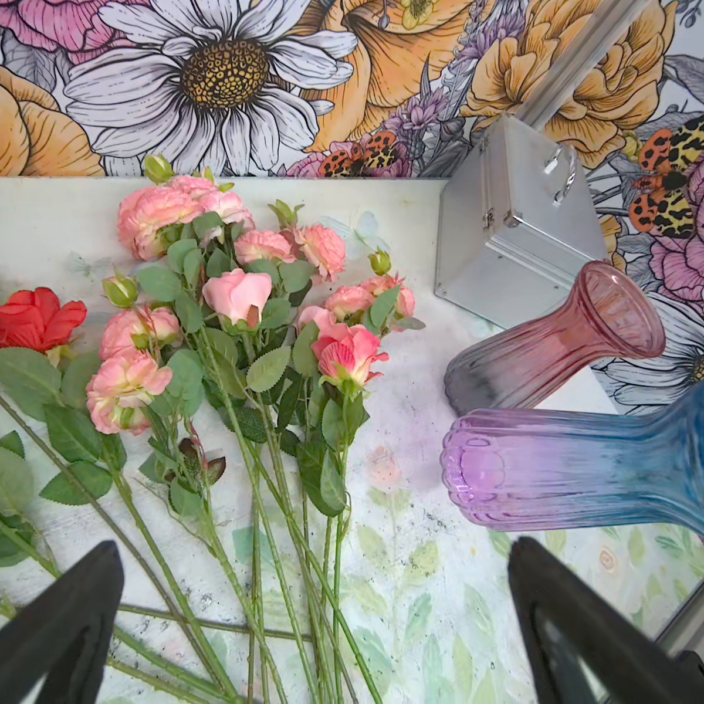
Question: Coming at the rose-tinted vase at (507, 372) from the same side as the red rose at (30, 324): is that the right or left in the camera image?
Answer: left

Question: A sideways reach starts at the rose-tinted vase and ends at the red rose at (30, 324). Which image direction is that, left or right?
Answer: left

